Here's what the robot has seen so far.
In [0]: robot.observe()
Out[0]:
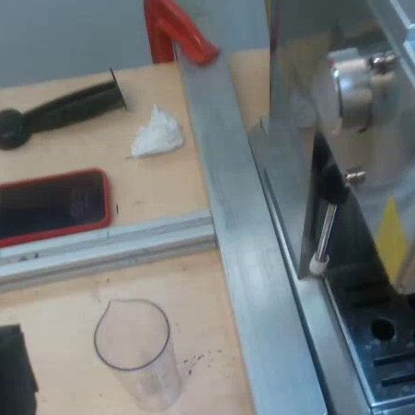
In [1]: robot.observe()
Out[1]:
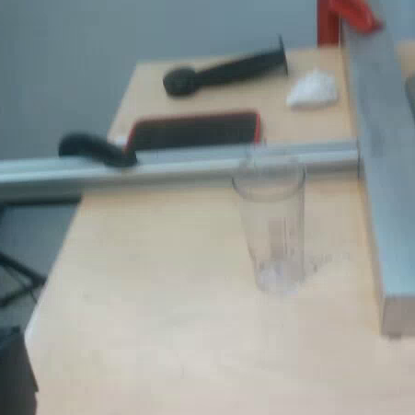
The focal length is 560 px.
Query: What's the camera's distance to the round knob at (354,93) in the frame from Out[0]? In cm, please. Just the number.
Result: 25.0
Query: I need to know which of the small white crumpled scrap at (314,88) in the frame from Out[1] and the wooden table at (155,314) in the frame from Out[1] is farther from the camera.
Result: small white crumpled scrap
